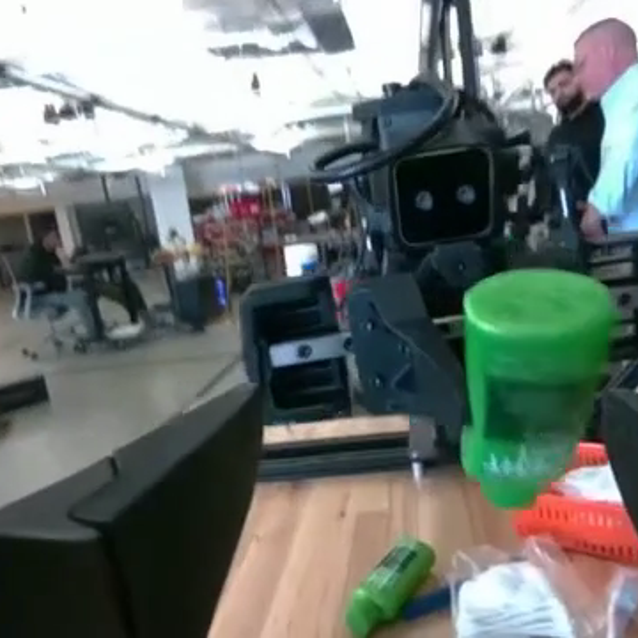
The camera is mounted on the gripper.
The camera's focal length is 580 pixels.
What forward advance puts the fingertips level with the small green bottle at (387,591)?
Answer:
The approach-axis offset between the TCP and the small green bottle at (387,591) is 25.2cm.
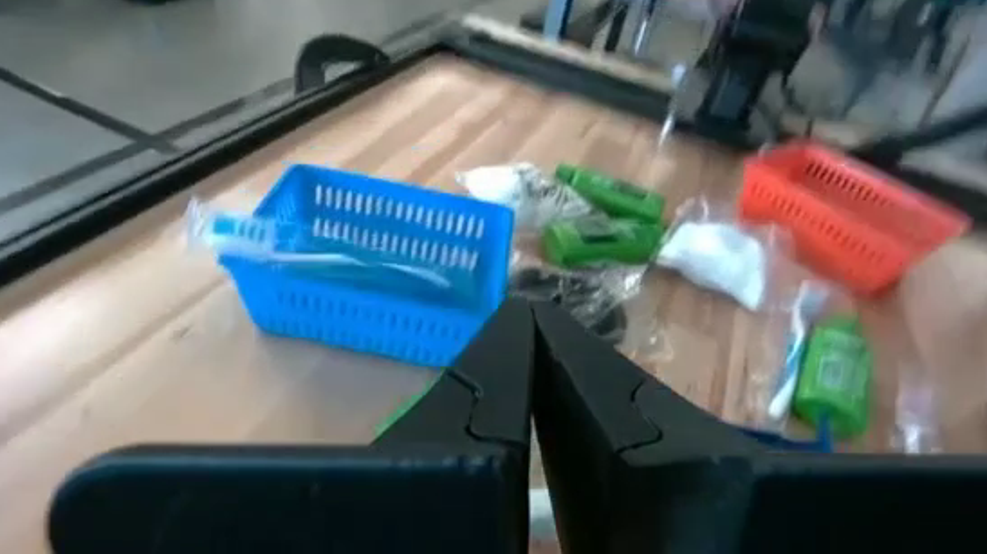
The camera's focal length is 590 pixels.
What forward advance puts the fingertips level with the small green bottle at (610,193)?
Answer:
The approach-axis offset between the TCP and the small green bottle at (610,193) is 38.2cm.
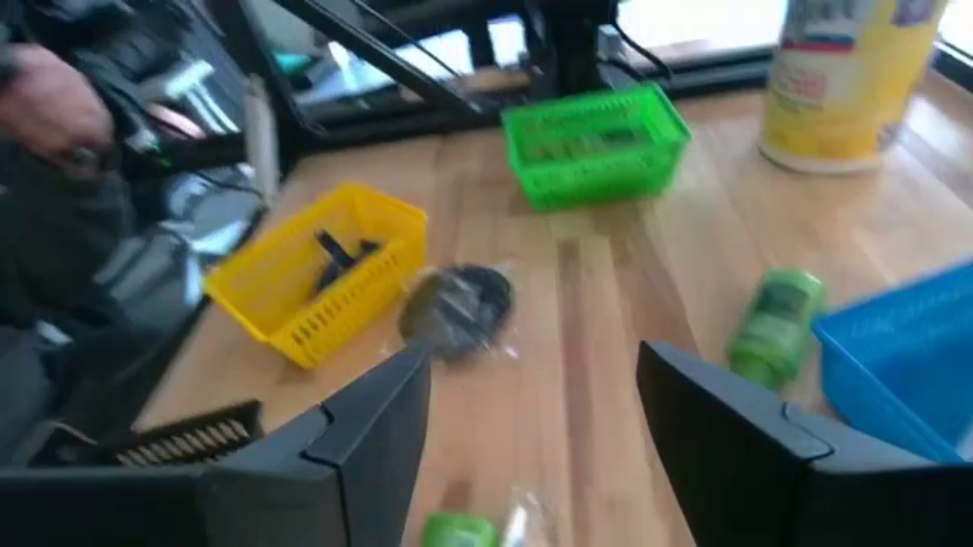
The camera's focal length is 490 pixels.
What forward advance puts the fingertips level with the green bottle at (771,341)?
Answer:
The approach-axis offset between the TCP and the green bottle at (771,341) is 15.9cm.
